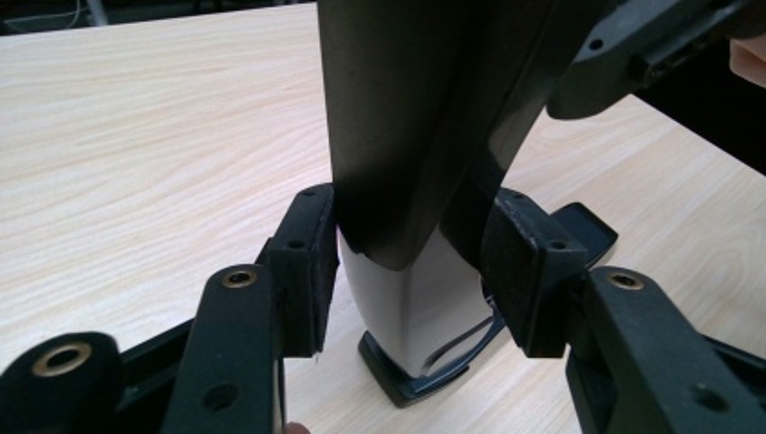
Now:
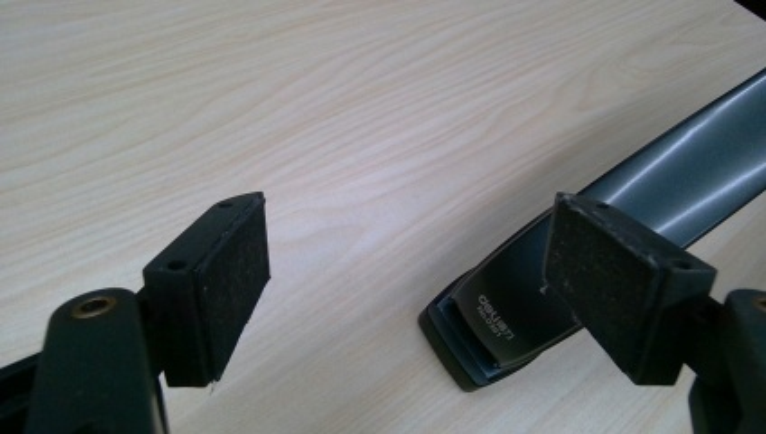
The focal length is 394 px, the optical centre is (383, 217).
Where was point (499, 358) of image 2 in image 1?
[423, 373]
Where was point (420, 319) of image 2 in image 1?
[359, 346]
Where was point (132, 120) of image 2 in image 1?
[111, 181]
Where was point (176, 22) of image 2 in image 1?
[156, 101]
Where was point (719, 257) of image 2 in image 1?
hidden
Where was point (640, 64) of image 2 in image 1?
[551, 136]
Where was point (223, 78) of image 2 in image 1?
[194, 147]
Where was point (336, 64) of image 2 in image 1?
[295, 135]
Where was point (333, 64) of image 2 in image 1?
[291, 135]
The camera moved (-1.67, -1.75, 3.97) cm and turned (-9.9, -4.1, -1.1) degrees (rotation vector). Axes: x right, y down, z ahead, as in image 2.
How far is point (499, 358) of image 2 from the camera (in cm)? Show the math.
Same point in image 1: (423, 373)
Lens distortion: small
With the camera's turn undone = (423, 373) rotated by (9.9, 4.1, 1.1) degrees = (447, 301)
Parallax in y = 301 - 358 = -57 px
Pixels from centre = 301 - 217 = 84 px
Depth = (focal length × move down - pixels from centre × move ahead) / parallax = (394 × (-1.75) - 84 × 3.97) / (-57) = (-689.5 - 333.48) / (-57) = -1022.98 / (-57) = 17.9 cm
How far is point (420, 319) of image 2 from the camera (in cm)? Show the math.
Same point in image 1: (359, 346)
Lens distortion: small
With the camera's turn undone = (359, 346) rotated by (9.9, 4.1, 1.1) degrees = (386, 274)
Parallax in y = 274 - 319 = -45 px
Pixels from centre = 274 - 217 = 57 px
Depth = (focal length × move down - pixels from centre × move ahead) / parallax = (394 × (-1.75) - 57 × 3.97) / (-45) = (-689.5 - 226.29) / (-45) = -915.79 / (-45) = 20.4 cm
